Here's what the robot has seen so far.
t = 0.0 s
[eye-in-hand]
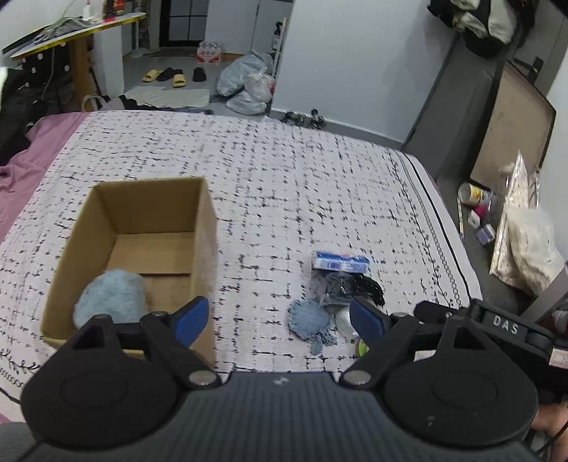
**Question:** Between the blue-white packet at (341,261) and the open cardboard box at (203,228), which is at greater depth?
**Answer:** the blue-white packet

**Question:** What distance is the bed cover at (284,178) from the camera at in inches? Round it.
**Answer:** approx. 19 inches

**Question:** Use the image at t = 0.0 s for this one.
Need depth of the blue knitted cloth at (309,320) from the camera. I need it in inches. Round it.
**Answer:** approx. 12 inches

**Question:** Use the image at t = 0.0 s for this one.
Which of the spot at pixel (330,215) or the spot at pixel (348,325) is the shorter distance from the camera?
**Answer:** the spot at pixel (348,325)

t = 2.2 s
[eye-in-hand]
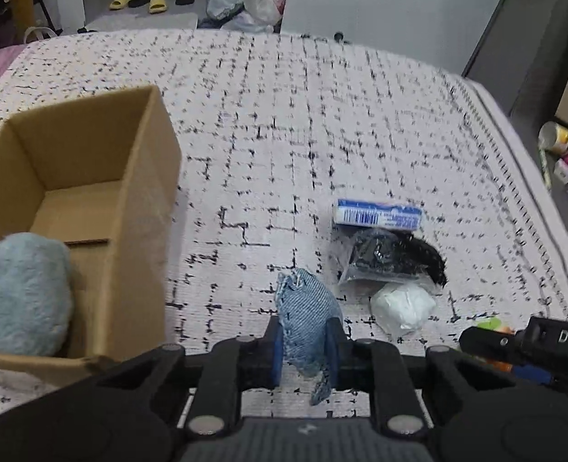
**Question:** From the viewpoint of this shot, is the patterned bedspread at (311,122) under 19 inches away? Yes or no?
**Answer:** yes

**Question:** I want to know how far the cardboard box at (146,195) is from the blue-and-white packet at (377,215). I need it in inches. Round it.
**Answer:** approx. 7 inches

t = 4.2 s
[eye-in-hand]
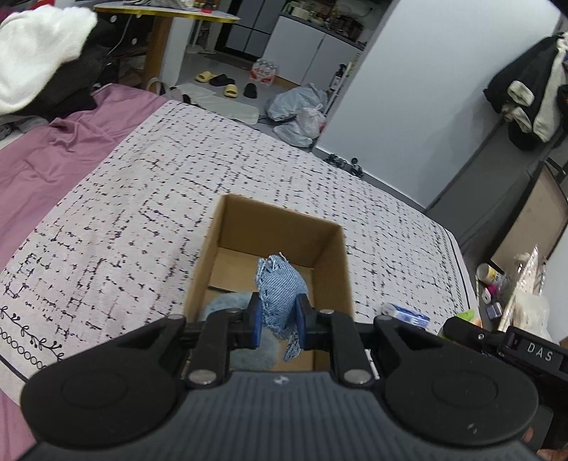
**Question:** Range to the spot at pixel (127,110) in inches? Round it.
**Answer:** approx. 20 inches

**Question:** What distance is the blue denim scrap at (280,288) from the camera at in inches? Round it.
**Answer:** approx. 6 inches

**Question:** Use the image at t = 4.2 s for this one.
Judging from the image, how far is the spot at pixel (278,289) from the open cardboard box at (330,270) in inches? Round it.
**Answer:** approx. 7 inches

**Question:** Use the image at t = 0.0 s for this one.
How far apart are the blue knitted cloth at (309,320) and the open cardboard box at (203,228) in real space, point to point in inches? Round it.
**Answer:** approx. 6 inches

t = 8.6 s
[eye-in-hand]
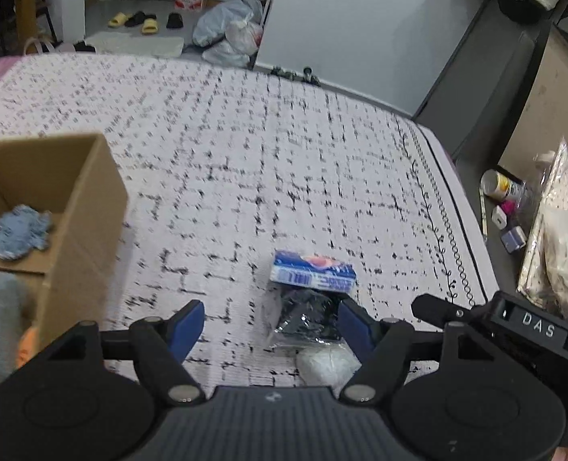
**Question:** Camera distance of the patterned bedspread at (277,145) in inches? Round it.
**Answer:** approx. 15 inches

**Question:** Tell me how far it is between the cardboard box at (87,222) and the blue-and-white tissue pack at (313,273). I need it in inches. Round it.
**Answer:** approx. 7 inches

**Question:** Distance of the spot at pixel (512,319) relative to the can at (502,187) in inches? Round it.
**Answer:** approx. 23 inches

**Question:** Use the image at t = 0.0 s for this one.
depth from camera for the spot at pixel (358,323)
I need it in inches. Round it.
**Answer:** approx. 5 inches

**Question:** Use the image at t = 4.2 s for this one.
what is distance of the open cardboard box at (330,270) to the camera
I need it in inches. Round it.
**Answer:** approx. 13 inches

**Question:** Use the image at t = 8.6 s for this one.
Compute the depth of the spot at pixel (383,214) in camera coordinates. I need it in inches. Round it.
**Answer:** approx. 15 inches

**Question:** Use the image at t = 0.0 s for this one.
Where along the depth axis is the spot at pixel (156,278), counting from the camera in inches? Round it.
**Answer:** approx. 12 inches

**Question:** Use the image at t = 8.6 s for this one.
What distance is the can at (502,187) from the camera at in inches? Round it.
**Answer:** approx. 21 inches

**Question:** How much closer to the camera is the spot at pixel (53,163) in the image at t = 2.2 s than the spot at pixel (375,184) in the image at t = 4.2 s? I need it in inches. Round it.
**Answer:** 52 inches

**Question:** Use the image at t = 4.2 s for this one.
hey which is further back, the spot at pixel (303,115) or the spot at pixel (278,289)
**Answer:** the spot at pixel (303,115)

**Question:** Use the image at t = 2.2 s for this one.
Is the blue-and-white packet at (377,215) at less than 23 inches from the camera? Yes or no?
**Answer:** yes

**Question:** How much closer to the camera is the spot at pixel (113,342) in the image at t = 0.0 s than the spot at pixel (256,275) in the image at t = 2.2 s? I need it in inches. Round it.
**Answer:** 8 inches

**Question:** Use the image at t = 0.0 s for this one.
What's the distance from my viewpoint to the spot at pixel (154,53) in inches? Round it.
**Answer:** approx. 86 inches

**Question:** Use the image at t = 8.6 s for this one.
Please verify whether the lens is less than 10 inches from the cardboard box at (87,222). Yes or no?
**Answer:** yes

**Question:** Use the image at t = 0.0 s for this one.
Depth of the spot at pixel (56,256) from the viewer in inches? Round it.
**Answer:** approx. 11 inches

